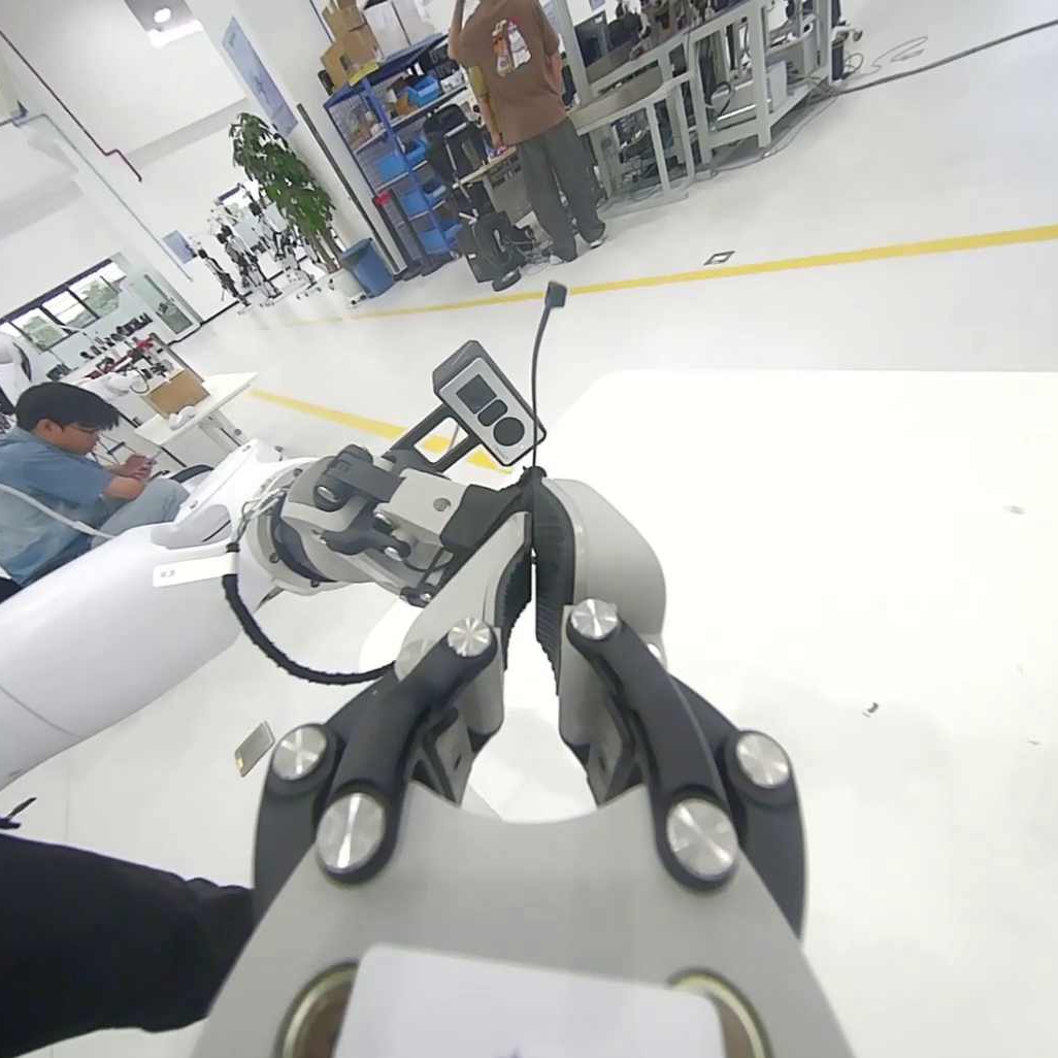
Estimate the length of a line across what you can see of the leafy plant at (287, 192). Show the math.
Physical size: about 50.6 cm
Endpoints: (273, 204), (311, 172)
Size in the image = sqrt((311 - 273)^2 + (204 - 172)^2) = 50 px
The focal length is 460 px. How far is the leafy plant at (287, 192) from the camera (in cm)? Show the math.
Distance from the camera = focal length * physical size / size in the image = 460 * 50.6 / 50 = 465.5 cm
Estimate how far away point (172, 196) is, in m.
5.188
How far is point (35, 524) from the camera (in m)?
1.558
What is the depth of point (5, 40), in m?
4.184
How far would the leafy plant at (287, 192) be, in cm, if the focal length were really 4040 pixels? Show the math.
Distance from the camera = focal length * physical size / size in the image = 4040 * 50.6 / 50 = 4088.5 cm
